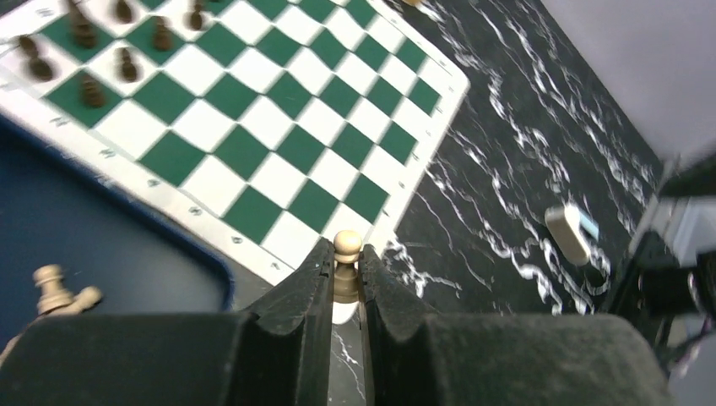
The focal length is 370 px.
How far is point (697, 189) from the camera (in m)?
0.176
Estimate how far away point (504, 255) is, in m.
0.393
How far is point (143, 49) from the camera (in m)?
0.291
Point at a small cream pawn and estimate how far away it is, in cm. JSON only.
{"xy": [346, 241], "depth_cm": 13.8}
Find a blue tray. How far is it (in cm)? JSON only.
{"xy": [75, 224], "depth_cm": 24.0}
